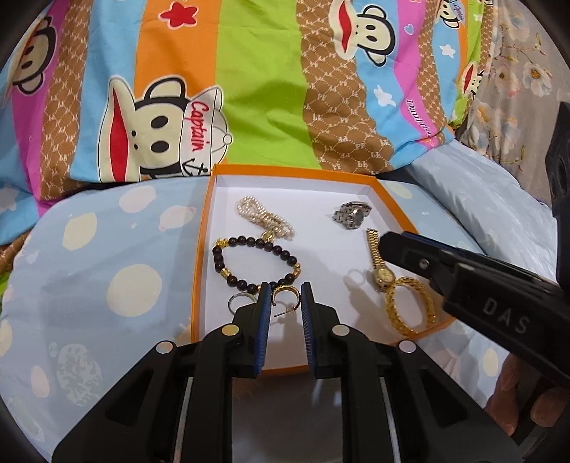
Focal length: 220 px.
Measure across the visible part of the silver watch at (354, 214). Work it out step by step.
True size ≈ 3.1 cm
Endpoints: (341, 205), (363, 221)
Apparent size = √((363 - 341)² + (221 - 205)²) = 27 px
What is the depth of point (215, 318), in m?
0.138
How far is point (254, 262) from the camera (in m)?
0.180
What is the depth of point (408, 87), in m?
0.415
